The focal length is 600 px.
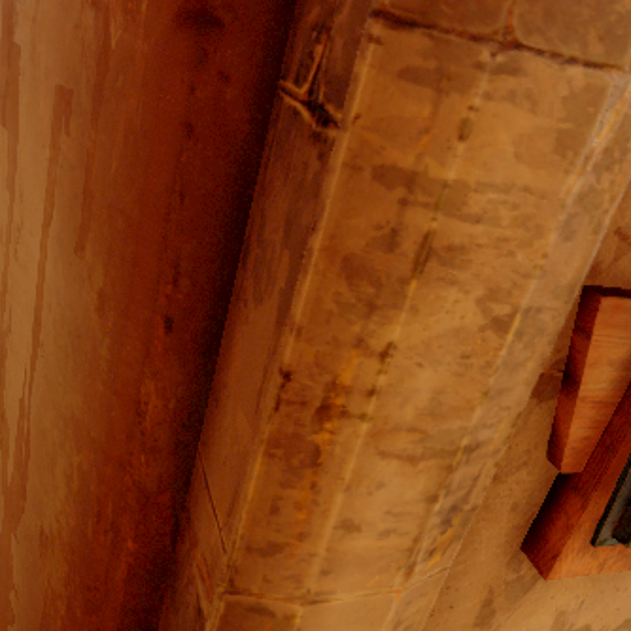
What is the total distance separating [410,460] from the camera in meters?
0.76

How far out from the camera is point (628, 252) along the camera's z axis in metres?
0.87

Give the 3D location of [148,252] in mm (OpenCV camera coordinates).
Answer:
(-270, -103, 937)

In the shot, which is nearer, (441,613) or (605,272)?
(605,272)

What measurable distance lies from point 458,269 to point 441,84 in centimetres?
19

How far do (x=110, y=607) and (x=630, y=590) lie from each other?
1077mm

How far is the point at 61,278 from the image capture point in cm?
120

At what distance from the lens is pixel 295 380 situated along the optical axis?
664 millimetres

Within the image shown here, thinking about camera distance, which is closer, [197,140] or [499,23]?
[499,23]

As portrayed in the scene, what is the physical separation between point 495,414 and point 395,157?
0.38 m

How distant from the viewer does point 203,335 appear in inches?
39.7

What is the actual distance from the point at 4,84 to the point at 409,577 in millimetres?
1335

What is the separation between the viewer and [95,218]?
1.04 meters

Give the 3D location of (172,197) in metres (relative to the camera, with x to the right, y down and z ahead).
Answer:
(-0.22, -0.18, 0.89)

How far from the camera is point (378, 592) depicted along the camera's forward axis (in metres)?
0.88

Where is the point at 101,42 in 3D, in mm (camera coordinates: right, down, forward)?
(-362, -460, 942)

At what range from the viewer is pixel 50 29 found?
109 cm

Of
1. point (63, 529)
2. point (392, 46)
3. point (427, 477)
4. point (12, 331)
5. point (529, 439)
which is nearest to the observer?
point (392, 46)

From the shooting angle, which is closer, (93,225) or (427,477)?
(427,477)

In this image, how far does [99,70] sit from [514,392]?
0.81 m

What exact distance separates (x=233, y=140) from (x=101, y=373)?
52cm

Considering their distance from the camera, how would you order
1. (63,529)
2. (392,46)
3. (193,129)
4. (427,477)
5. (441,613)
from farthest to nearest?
1. (63,529)
2. (441,613)
3. (193,129)
4. (427,477)
5. (392,46)

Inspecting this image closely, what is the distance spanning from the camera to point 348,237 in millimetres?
590
